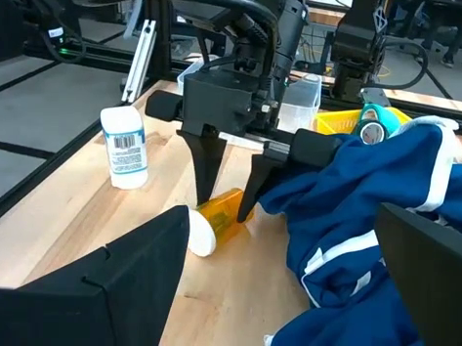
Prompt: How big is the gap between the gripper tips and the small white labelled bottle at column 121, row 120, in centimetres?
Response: 26.9 cm

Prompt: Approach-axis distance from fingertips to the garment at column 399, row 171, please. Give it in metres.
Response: 0.097 m

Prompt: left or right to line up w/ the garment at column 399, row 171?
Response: right

